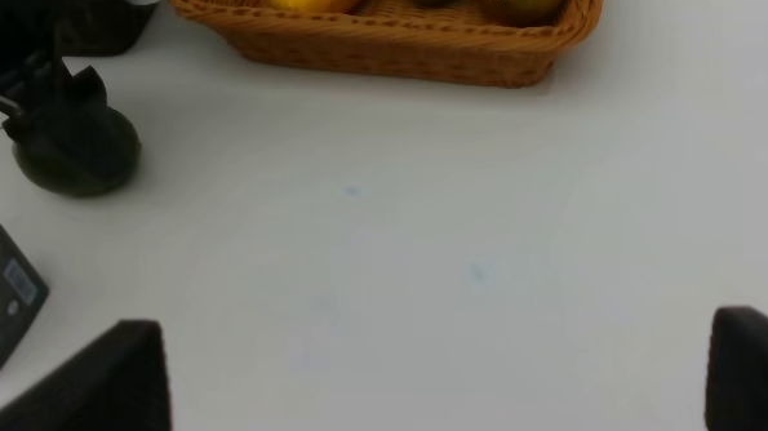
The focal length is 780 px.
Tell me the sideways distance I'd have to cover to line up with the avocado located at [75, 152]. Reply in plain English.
Lining my fingers up with the avocado located at [75, 152] takes a sideways move of 204 millimetres to the left.

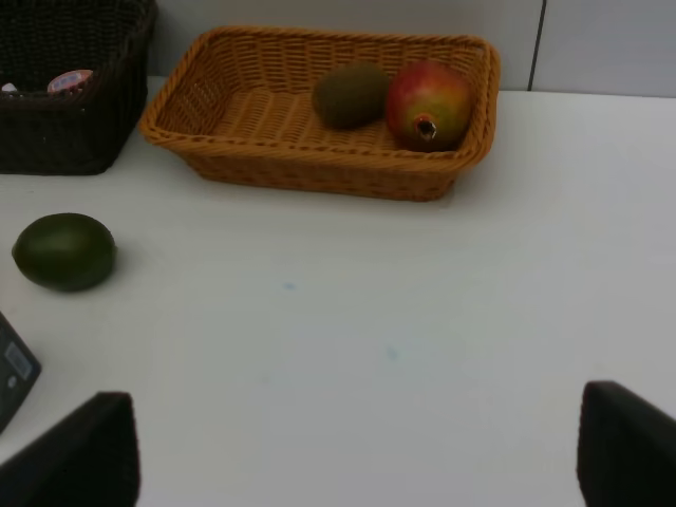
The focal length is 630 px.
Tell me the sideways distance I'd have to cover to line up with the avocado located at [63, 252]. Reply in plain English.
Lining my fingers up with the avocado located at [63, 252] takes a sideways move of 208 millimetres to the left.

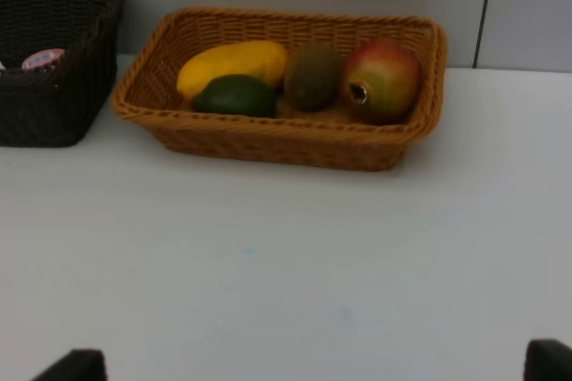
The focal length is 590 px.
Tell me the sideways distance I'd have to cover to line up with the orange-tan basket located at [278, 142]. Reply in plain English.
Lining my fingers up with the orange-tan basket located at [278, 142] takes a sideways move of 18 millimetres to the left.

